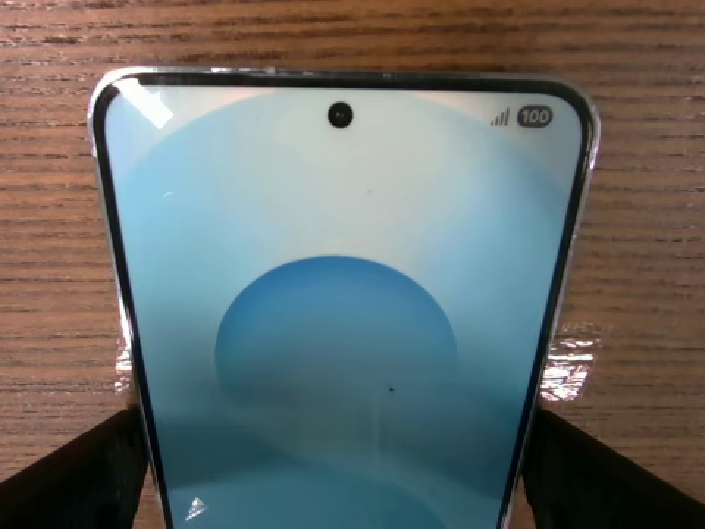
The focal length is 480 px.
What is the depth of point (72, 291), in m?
0.085
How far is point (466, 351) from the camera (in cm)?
7.9
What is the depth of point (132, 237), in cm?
7.1
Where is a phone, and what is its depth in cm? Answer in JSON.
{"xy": [344, 204], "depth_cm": 6.9}
